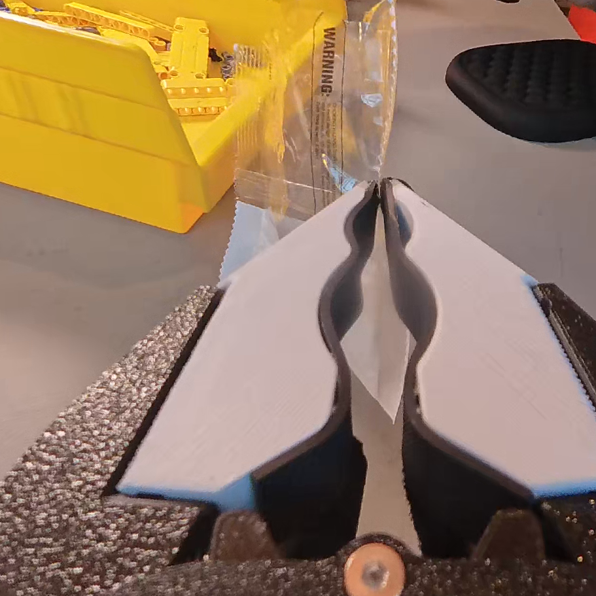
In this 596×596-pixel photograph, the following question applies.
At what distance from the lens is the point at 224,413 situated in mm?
79

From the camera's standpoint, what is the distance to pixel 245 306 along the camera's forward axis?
0.096 meters

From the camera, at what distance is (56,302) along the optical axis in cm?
25.0

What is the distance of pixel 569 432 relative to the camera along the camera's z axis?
0.223 ft

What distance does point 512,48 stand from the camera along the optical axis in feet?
1.330

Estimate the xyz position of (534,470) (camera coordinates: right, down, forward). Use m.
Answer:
(0.030, 0.022, 0.065)

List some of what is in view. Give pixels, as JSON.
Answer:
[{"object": "clear plastic bag", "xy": [327, 103]}]

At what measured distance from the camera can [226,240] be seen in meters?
0.276

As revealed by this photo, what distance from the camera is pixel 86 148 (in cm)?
25.0

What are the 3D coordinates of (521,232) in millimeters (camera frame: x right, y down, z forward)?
(129, -38, 283)

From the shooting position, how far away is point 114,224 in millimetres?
283
